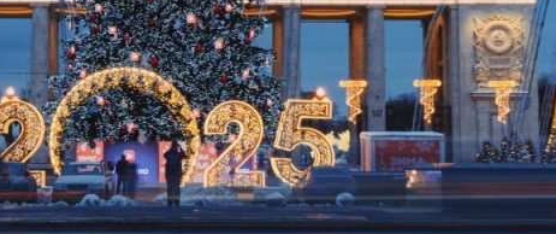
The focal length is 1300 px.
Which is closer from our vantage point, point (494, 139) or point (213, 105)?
point (213, 105)

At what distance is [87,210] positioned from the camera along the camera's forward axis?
27.4 meters

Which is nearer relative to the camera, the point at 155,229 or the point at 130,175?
the point at 155,229

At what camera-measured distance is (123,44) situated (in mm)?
37499

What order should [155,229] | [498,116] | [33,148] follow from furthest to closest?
[498,116], [33,148], [155,229]

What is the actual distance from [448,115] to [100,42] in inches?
1597

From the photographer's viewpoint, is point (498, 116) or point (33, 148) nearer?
point (33, 148)

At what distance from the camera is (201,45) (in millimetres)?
37827

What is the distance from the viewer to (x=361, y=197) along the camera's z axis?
26285 mm

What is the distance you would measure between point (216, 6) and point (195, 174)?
16.3ft

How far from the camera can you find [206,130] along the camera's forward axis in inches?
1313

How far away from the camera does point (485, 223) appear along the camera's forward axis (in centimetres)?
1282

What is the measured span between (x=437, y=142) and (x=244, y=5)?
862cm

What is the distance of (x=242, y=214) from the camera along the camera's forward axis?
26078mm

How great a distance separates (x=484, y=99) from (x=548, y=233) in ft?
200

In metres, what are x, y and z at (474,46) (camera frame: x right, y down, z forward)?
(10.94, -3.94, 73.58)

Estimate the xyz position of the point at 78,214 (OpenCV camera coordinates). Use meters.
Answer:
(-3.99, 1.95, 25.79)

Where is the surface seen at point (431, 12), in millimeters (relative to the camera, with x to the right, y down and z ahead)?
(9129, -6229, 78463)

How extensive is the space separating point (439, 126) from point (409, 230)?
198 feet

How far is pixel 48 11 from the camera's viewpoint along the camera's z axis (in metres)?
73.0

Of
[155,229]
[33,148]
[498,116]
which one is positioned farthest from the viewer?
[498,116]

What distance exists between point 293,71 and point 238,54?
3114 cm

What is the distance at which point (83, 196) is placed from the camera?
33.8 meters
